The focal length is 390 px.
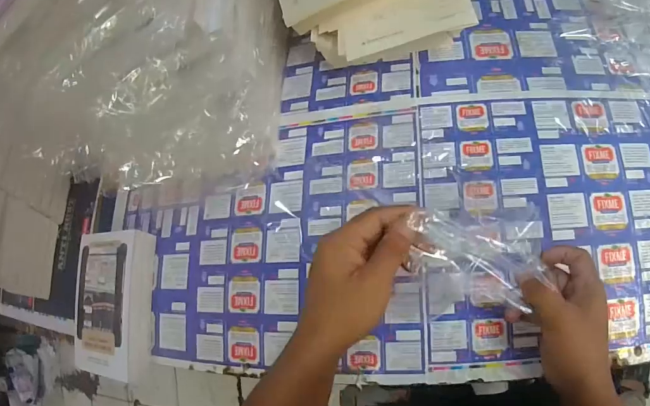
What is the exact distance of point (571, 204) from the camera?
350mm

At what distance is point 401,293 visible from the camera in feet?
1.260

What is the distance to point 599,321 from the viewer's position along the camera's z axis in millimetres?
238

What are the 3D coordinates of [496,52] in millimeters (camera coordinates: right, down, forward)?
(208, -197, 435)

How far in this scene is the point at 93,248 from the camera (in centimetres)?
50.5

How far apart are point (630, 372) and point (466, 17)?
0.528 meters

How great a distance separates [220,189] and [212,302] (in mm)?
147

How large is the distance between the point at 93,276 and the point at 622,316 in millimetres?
673

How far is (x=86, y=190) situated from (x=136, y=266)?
0.846ft

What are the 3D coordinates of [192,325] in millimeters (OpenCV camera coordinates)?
(-174, 149, 458)

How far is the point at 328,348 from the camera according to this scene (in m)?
0.276

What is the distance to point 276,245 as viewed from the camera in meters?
0.449

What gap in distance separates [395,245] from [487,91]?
0.843 feet

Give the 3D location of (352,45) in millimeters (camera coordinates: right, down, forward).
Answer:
(25, -180, 421)

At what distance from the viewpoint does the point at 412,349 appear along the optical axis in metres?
0.363

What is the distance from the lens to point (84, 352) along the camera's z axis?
46.1 centimetres

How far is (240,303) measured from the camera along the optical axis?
44.3cm

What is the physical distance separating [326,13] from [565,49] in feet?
1.008
